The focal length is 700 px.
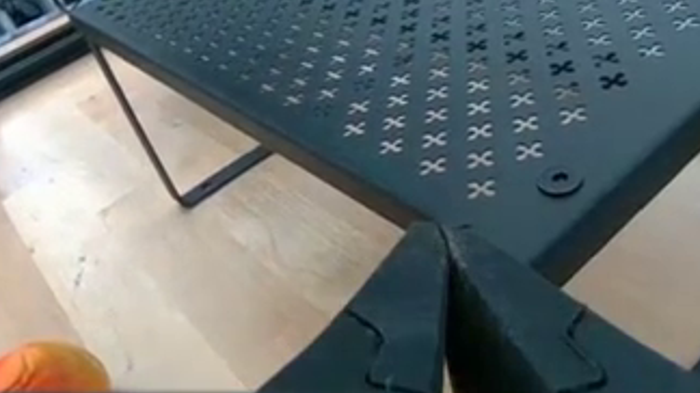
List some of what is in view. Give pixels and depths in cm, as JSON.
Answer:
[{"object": "shelf", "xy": [541, 20], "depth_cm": 20.3}]

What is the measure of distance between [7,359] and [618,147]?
26.4 cm

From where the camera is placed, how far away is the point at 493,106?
0.176 metres

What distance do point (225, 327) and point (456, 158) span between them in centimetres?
21.4

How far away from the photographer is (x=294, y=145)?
195 mm

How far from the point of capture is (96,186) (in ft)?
1.625

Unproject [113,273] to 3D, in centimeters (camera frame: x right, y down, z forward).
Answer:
(-13.6, 4.3, 40.9)

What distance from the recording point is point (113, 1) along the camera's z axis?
1.178ft

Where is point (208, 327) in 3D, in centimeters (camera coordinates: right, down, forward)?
(-6.9, 6.3, 35.0)

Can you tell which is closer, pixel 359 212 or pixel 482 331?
pixel 482 331

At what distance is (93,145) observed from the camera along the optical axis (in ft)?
1.805

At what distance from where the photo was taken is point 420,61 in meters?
0.206

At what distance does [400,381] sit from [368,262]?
29.0 cm

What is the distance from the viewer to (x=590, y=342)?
6.7 centimetres

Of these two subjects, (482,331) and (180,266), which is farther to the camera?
(180,266)

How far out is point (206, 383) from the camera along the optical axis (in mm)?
322

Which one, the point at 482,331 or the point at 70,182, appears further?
the point at 70,182

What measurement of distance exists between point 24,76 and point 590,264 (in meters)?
0.610
